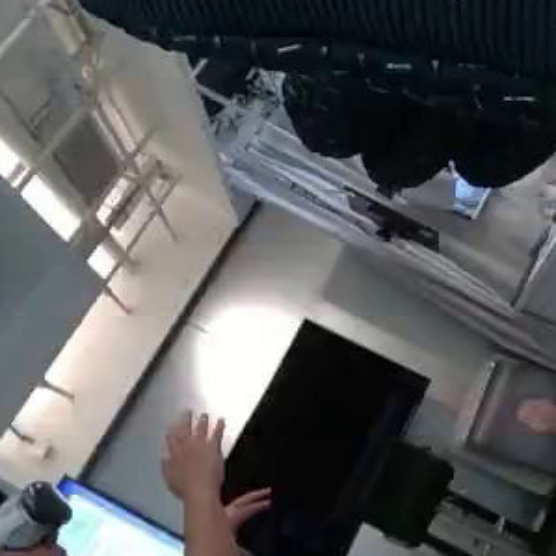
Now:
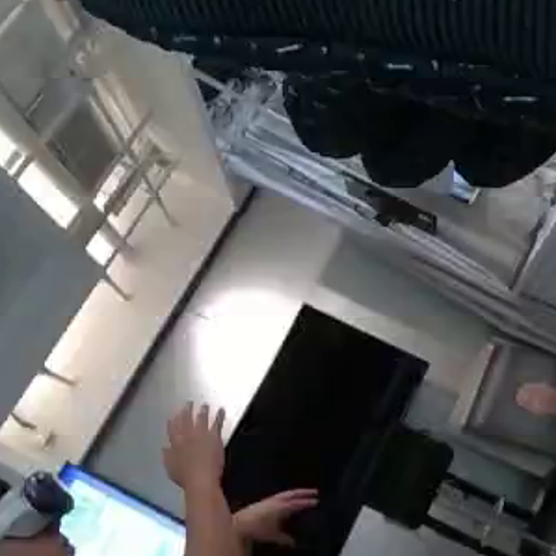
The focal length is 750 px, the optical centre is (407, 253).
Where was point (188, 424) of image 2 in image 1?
[188, 434]
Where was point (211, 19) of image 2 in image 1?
on the gripper
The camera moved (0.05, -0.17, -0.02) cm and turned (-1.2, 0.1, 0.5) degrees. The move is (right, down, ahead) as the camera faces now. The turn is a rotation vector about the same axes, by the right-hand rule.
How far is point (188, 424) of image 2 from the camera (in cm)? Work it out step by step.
In image 1: (188, 434)
Lens distortion: small
Without the rotation = (188, 434) rotated by (1.2, -0.1, -0.5) degrees = (189, 419)
Parallax in y = 419 - 424 = -5 px, too small to triangulate
Depth by eye ~ 106.0 cm
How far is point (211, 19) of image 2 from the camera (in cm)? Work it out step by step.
In image 1: it moves with the camera, so can't triangulate
Depth by eye ~ 9.6 cm
